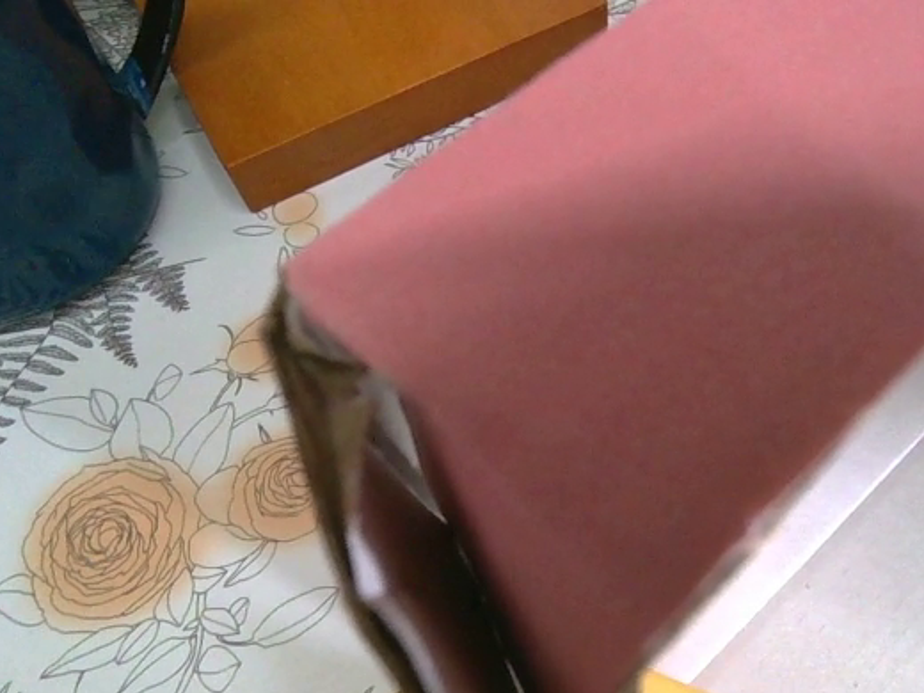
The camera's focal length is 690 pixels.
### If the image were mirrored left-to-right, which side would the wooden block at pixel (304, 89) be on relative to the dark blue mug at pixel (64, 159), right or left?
Left.

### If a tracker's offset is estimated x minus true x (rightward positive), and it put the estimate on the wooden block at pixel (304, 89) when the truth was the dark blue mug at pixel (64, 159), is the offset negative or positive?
Positive.

